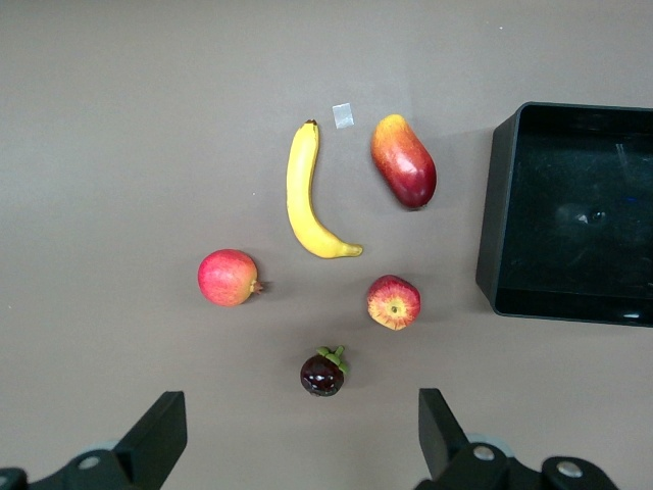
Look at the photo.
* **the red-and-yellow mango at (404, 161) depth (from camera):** 19.1 inches
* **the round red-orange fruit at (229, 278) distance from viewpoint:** 20.1 inches
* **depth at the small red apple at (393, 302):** 20.0 inches
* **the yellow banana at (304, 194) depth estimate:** 20.8 inches
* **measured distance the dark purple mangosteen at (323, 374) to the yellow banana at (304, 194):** 9.6 inches
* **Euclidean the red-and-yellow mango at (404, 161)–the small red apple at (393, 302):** 7.0 inches
